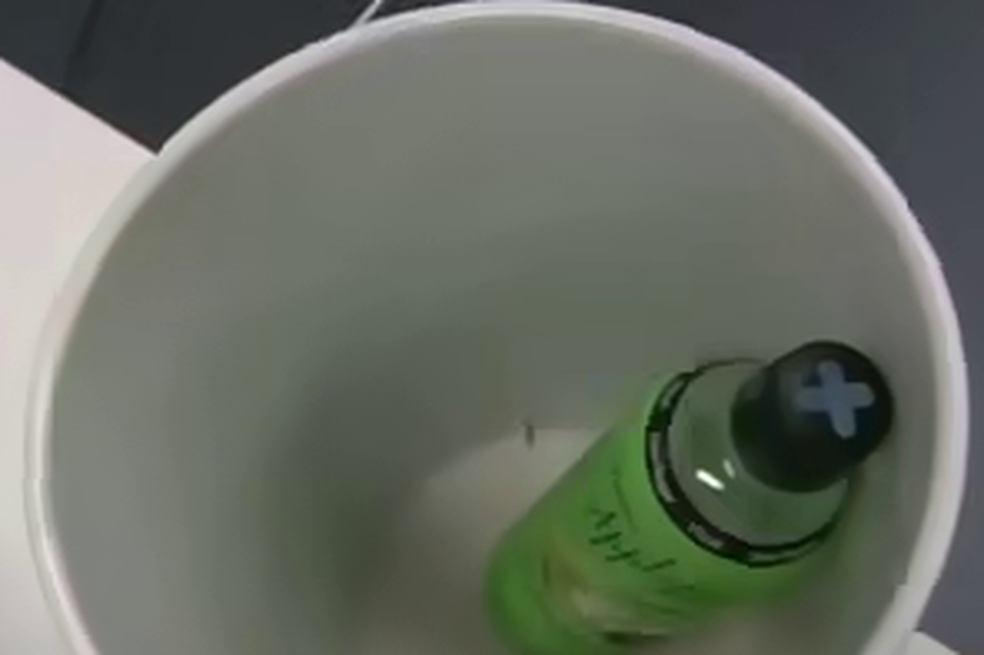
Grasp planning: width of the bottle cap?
3.7 cm

